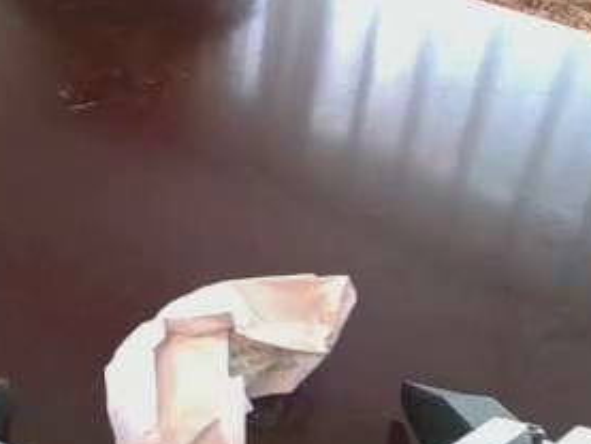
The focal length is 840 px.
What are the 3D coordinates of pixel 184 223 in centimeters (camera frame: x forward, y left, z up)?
(27.0, 3.6, 0.0)

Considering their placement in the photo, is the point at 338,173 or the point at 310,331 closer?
the point at 310,331

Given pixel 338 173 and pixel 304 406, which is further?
pixel 338 173

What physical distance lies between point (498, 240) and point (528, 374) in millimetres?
60

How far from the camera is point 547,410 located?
0.742 feet

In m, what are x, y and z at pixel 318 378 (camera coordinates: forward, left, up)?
(0.222, -0.005, -0.041)

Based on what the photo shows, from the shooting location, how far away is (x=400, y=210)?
29.1cm

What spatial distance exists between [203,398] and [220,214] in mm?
98

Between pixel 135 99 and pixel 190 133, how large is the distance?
0.111ft

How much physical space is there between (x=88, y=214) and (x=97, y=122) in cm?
6.1

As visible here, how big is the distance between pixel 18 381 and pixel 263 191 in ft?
0.380

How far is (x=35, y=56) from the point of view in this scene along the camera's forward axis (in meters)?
0.353

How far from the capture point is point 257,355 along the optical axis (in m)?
0.205

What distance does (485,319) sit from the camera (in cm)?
25.1

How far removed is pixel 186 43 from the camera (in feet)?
1.249

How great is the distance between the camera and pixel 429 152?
12.78 inches

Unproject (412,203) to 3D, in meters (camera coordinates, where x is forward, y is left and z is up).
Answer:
(0.296, -0.039, 0.006)

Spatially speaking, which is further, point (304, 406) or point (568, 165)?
point (568, 165)

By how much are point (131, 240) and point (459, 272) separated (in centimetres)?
10.2

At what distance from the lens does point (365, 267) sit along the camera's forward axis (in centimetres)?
26.3

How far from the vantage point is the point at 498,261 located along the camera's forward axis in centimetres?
27.5
